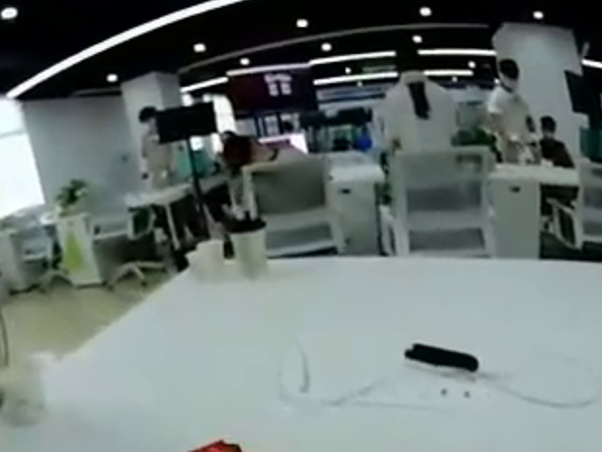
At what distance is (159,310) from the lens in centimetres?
87.6

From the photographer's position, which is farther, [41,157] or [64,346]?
[41,157]

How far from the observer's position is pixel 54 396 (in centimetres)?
53.6

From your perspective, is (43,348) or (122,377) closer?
(122,377)

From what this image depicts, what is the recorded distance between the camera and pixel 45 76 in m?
4.019

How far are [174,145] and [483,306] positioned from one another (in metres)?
3.899

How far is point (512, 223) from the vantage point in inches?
98.79

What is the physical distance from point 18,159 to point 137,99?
6.766ft

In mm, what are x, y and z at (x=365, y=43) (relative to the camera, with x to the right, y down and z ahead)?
(1118, -2821, 5827)

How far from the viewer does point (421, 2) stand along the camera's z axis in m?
4.552

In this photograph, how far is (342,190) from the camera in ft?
8.890

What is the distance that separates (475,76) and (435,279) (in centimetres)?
606.1

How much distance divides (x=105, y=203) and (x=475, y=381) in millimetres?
3798

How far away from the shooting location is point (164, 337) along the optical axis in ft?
2.398

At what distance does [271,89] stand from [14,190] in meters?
3.694

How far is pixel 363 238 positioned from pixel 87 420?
2342 millimetres

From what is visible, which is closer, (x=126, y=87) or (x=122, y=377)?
(x=122, y=377)

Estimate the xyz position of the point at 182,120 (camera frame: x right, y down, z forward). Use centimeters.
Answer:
(-109.2, -106.0, 379.1)

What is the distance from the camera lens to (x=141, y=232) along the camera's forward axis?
3544 millimetres

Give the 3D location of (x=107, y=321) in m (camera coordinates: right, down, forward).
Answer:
(-1.434, 0.687, 2.724)

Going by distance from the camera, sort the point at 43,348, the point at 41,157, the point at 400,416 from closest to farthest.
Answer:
the point at 400,416 → the point at 43,348 → the point at 41,157

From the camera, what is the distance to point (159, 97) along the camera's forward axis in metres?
5.653

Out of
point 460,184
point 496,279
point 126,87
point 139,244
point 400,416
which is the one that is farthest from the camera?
point 126,87
